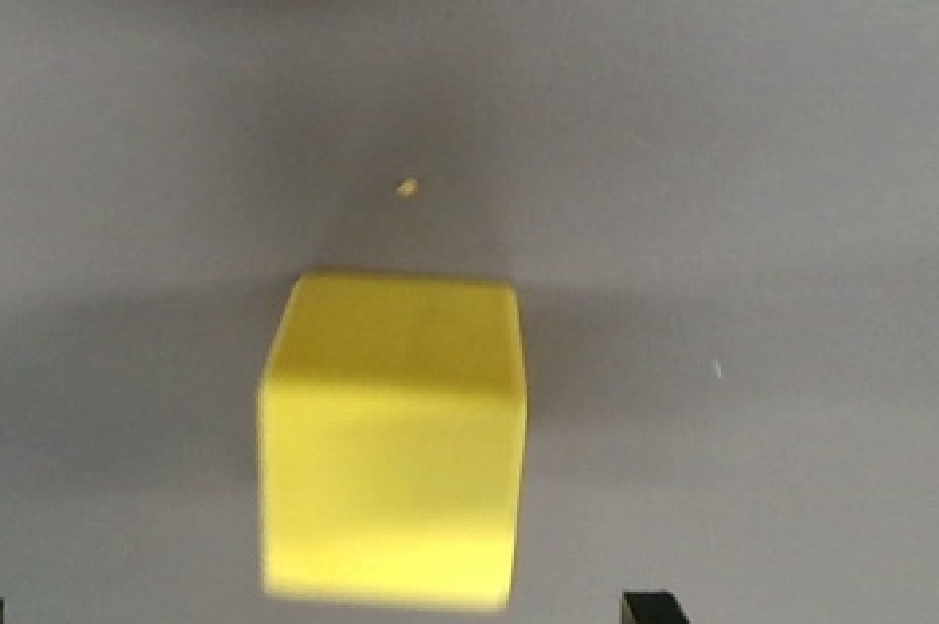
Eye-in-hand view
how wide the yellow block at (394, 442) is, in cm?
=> approximately 4.6 cm
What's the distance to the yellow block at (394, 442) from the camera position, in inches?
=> approximately 7.1 in
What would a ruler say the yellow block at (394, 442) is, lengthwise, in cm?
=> approximately 6.8 cm
